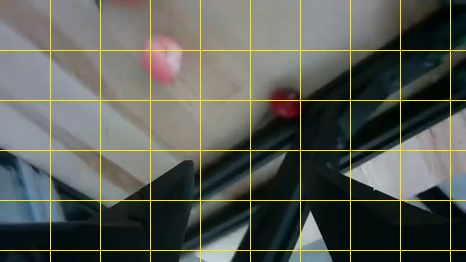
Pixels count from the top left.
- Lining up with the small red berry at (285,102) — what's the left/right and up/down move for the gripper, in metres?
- Right 0.027m, up 0.015m
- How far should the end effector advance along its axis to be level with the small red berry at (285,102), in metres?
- 0.067m
